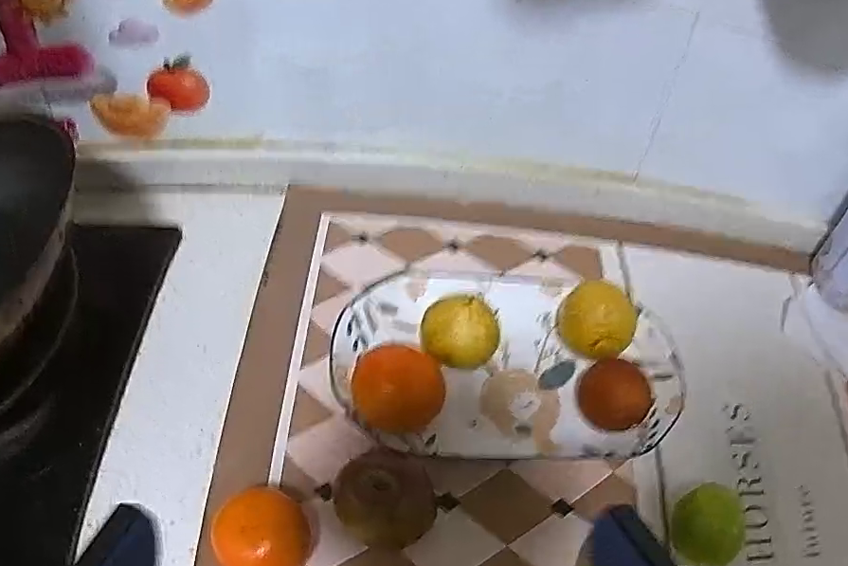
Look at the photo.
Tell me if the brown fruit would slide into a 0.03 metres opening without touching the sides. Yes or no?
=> no
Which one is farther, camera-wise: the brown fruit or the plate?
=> Of the brown fruit and the plate, the one with the larger depth is the plate.
